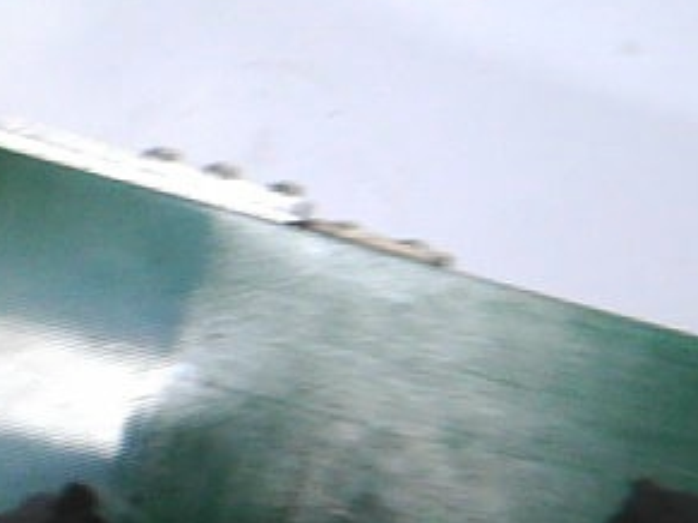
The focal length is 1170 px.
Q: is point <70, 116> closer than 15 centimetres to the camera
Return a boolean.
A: False
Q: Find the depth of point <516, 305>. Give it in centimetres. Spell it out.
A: Twenty-five centimetres
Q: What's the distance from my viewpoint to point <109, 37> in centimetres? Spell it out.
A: Thirty-two centimetres
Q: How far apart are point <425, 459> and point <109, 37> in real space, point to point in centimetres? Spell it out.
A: Fifteen centimetres
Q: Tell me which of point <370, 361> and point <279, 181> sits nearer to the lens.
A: Point <370, 361>
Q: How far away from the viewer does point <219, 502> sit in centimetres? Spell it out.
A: Twenty-four centimetres
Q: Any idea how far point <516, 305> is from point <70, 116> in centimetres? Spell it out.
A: Fourteen centimetres
